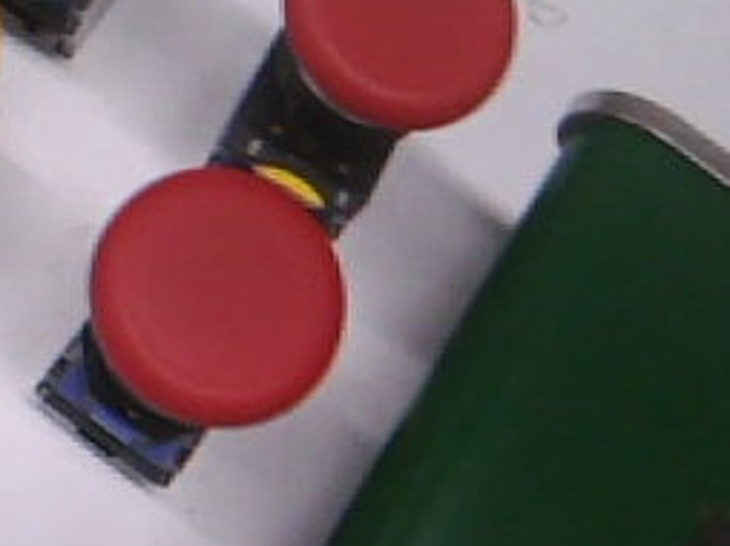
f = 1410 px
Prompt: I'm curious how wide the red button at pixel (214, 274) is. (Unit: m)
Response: 0.037 meters.

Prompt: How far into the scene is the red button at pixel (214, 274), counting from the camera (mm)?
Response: 205 millimeters.

